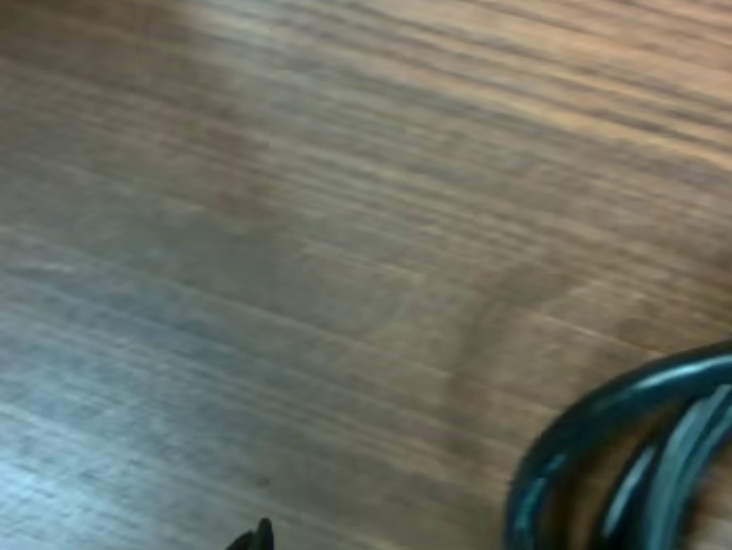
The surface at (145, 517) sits one hundred thirty-five millimetres from the camera.
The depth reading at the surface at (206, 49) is one hundred twenty-seven millimetres.
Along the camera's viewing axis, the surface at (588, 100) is one hundred thirteen millimetres out.
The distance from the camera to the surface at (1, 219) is one hundred thirty-eight millimetres.
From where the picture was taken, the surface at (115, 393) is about one hundred thirty-five millimetres away.
